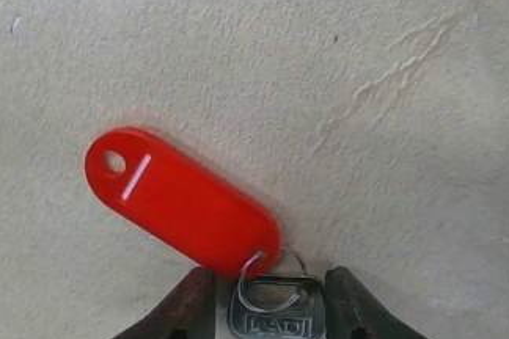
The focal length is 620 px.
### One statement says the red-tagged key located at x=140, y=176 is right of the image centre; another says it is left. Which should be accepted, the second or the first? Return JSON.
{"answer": "the second"}

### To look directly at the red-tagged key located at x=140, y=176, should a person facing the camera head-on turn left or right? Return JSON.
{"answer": "right"}

